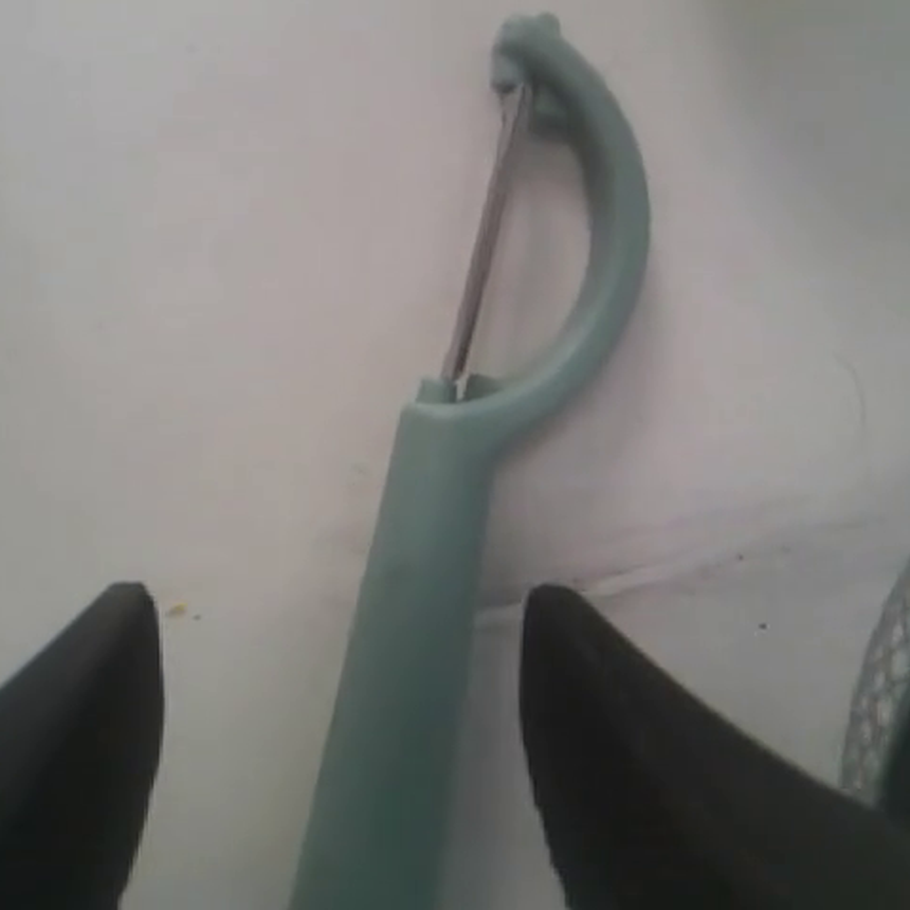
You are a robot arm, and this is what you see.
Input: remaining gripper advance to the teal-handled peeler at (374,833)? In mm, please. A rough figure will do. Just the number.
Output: 14
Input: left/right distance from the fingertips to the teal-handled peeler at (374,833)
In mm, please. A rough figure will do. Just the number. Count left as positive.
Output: -6
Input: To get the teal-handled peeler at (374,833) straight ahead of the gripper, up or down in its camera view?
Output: down
